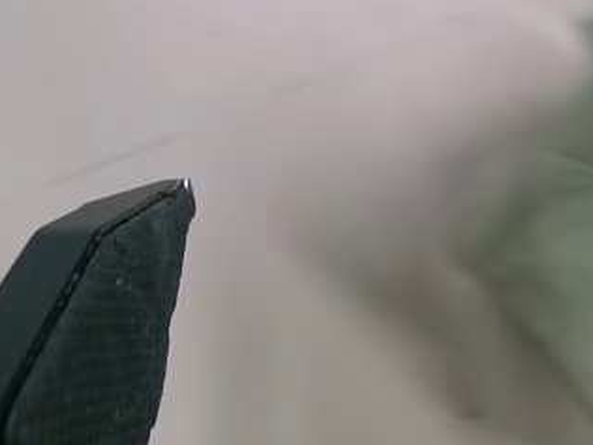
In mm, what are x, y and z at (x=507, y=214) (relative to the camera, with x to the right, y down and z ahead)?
(67, -2, 232)

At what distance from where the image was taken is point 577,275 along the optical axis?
21.5 centimetres

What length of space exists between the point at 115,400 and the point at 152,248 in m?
0.02

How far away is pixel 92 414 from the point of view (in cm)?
7.4

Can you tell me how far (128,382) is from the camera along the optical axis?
3.25 inches

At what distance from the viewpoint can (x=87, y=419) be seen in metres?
0.07

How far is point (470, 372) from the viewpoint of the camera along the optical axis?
0.25m

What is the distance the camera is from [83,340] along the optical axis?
0.07 meters

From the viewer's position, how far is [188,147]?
0.31 m

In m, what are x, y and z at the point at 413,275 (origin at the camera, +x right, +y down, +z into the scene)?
(0.044, 0.019, 0.277)

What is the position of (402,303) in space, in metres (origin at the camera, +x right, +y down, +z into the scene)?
(0.038, 0.029, 0.267)

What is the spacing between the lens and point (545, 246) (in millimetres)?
221

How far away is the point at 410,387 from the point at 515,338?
0.154 ft

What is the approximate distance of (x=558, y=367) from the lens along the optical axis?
0.26 metres
